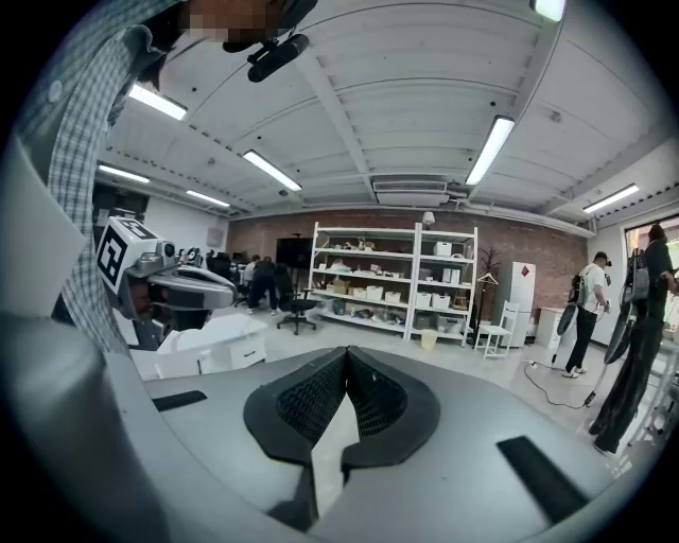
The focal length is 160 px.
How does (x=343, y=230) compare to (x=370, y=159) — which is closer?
(x=370, y=159)

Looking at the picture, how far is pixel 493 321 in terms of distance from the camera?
238.8 cm

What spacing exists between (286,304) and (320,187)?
2.588 meters

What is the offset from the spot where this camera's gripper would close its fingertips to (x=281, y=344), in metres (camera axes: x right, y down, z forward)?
(-0.875, 0.906, 1.858)

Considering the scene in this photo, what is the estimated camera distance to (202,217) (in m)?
4.388

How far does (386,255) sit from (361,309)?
129.5 centimetres

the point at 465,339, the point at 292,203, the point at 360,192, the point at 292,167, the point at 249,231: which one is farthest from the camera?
the point at 249,231

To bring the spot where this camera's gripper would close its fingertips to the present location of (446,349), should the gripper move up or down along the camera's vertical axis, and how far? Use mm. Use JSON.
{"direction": "down", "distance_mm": 1147}

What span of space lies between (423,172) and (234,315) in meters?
3.273

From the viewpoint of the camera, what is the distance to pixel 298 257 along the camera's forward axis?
12.048ft

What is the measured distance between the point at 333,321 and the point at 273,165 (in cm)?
295.5

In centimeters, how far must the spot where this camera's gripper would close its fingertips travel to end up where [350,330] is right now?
283.1

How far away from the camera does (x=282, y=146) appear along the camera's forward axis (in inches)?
79.64

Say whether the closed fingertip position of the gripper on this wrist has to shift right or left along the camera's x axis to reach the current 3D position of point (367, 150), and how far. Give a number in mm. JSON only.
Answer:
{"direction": "right", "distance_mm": 305}

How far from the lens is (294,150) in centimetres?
211.7

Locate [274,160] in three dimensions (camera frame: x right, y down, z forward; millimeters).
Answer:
(-1300, -1992, 2371)

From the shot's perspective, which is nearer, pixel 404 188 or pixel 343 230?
pixel 404 188

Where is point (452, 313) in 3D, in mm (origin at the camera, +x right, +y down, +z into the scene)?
(1768, 686, 2392)

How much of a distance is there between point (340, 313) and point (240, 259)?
3891 mm

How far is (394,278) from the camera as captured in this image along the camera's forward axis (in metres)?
2.677

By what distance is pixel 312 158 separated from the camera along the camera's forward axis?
233.8cm

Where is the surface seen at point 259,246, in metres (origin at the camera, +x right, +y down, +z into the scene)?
(-2.739, -0.814, 4.601)

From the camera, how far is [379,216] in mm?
3368

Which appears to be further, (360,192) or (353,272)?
(360,192)

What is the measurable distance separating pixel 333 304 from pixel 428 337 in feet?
5.891

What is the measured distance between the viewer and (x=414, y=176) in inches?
96.36

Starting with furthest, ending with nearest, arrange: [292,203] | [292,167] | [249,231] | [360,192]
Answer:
[249,231] → [292,203] → [360,192] → [292,167]
